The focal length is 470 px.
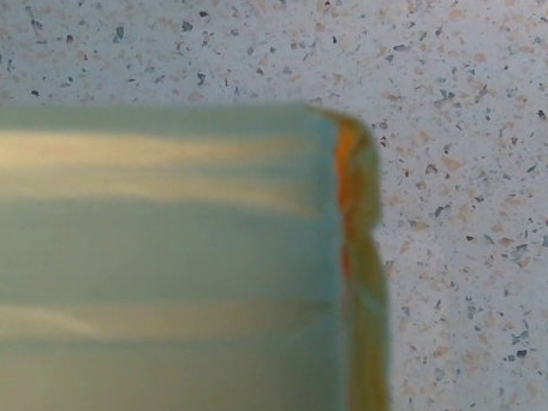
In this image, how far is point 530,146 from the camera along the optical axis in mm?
142

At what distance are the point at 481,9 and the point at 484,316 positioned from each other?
0.320 feet

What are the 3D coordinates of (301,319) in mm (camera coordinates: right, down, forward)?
(7, 30, 122)

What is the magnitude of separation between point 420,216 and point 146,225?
3.05 inches

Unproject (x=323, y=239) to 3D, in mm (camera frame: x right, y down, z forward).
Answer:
(14, 10, 130)

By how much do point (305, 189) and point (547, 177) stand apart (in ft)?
0.241

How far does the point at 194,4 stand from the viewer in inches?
5.88

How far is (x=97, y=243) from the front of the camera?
128mm

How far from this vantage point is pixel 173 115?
14.0cm

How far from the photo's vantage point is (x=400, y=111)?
14.3 centimetres

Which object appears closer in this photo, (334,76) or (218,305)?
(218,305)

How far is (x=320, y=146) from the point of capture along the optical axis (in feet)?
0.454

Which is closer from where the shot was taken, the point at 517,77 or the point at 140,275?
the point at 140,275

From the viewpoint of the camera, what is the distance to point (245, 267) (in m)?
0.126

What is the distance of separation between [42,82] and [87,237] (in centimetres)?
4.9

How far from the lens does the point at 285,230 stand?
5.14 inches

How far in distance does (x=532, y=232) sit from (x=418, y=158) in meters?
0.040

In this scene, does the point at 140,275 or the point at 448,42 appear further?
the point at 448,42

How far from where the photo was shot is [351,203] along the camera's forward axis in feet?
0.443

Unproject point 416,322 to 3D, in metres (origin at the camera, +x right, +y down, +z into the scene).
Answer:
(0.040, 0.033, 0.128)
